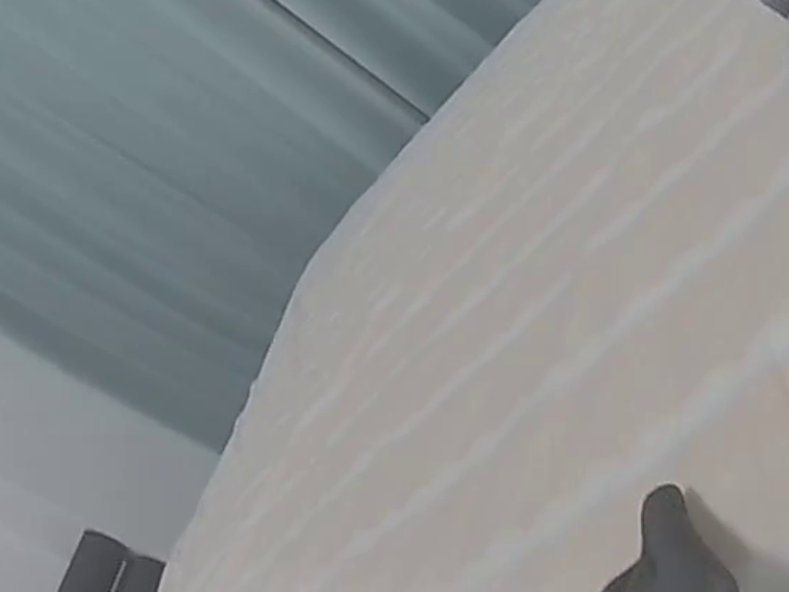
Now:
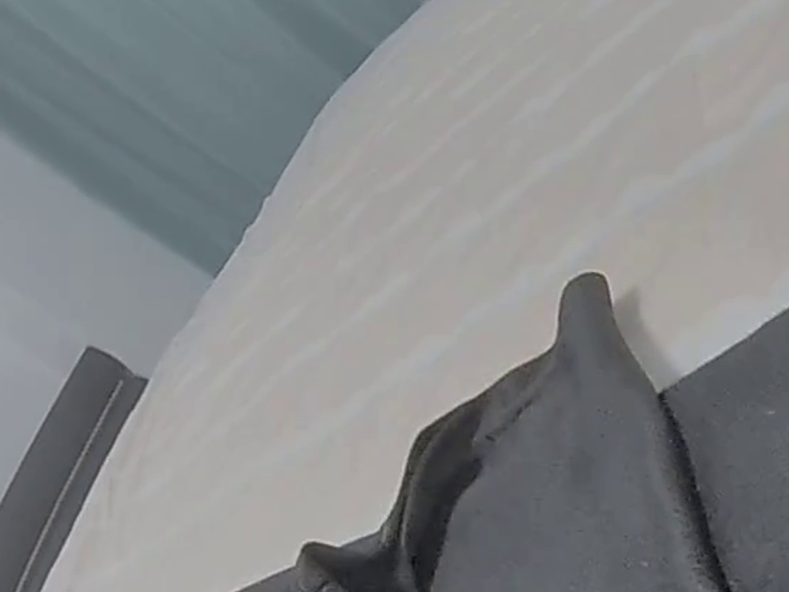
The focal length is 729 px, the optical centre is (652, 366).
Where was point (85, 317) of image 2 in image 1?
[81, 501]
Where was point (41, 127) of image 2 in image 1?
[19, 311]
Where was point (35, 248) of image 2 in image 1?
[25, 435]
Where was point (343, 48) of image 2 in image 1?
[315, 210]
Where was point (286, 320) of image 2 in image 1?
out of view
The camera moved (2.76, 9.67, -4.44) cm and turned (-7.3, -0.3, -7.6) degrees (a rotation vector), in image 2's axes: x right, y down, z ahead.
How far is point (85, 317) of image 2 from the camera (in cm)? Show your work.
In image 1: (81, 501)
Lens distortion: too large to triangulate
Depth by eye ≈ 203.2 cm
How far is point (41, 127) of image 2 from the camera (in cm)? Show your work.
In image 1: (19, 311)
Lens distortion: too large to triangulate
Depth by eye ≈ 186.0 cm
